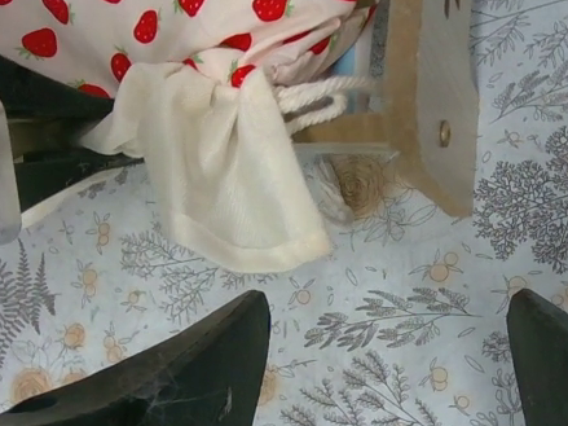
(1) Where along the depth axis is point (550, 132), counting from the camera? Roughly is fine.
Solution: around 31 cm
(2) depth from camera for point (425, 390)
Roughly is fine.
Solution: around 32 cm
(3) How far apart are point (550, 132) and point (425, 390) in real space, point to point? Roughly is fine.
Solution: around 17 cm
(4) Point (546, 39) is how far from point (268, 285)? Roughly is fine.
Solution: around 23 cm
(5) In this picture, how far from the camera is point (202, 425)? Roughly is fine.
Solution: around 10 cm
(6) dist point (399, 293) to point (307, 360)? Roughly is fine.
Solution: around 7 cm
(7) Point (268, 285) — depth? Roughly is fine.
Solution: around 38 cm
